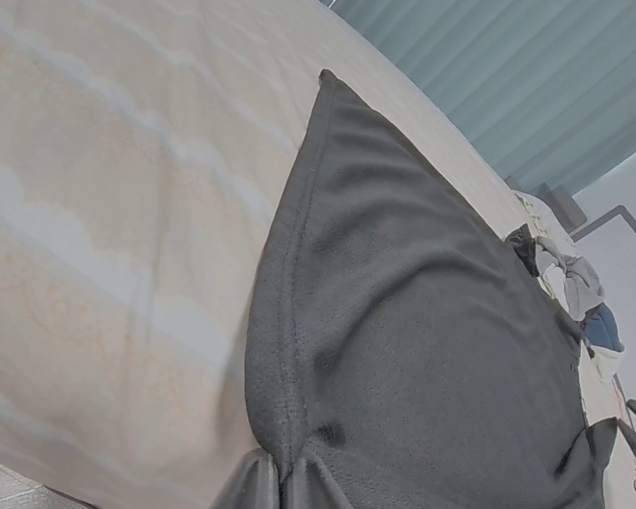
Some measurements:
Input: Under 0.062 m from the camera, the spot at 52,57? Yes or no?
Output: No.
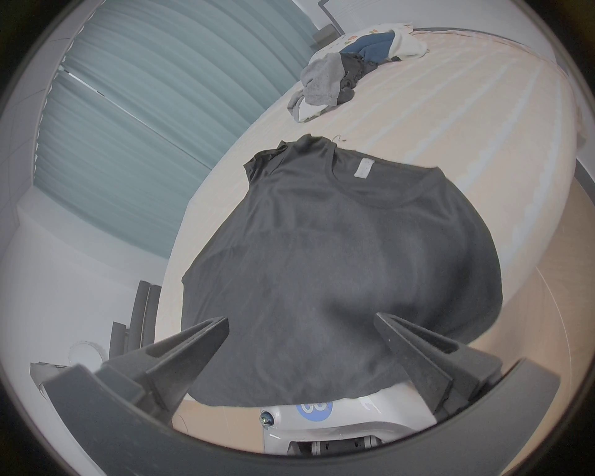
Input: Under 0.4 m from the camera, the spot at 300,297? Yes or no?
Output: Yes.
